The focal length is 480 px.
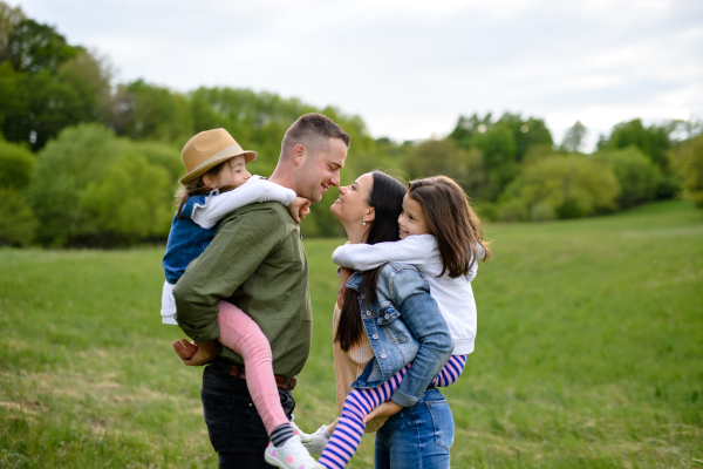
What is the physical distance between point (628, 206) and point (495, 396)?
7267cm

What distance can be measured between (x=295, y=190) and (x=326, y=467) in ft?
5.26

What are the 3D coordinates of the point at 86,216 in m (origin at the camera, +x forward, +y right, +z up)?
(44.22, -24.62, 1.69)

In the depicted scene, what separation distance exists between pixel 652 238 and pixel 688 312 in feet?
53.7

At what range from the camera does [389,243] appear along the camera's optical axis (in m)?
2.66

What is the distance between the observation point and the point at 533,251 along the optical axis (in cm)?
2502

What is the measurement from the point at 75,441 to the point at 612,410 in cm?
695

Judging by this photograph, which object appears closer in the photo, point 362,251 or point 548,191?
point 362,251

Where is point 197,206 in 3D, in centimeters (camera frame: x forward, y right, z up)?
(255, -82, 15)

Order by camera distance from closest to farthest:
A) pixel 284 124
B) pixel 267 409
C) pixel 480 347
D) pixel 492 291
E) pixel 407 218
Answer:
pixel 267 409 < pixel 407 218 < pixel 480 347 < pixel 492 291 < pixel 284 124

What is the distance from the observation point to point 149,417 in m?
5.70

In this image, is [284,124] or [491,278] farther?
[284,124]

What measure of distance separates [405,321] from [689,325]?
13.1 meters

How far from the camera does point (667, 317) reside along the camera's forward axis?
1354 cm

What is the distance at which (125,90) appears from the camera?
214 feet

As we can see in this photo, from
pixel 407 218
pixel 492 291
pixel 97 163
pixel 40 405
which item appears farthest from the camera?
pixel 97 163

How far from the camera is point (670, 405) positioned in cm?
712

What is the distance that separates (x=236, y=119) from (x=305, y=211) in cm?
7165

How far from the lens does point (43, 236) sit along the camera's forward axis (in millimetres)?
43594

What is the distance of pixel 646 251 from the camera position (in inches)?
919

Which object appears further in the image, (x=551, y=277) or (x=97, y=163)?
(x=97, y=163)

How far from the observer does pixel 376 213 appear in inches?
116

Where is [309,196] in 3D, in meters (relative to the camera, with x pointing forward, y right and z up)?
(3.02, -0.26, 0.24)
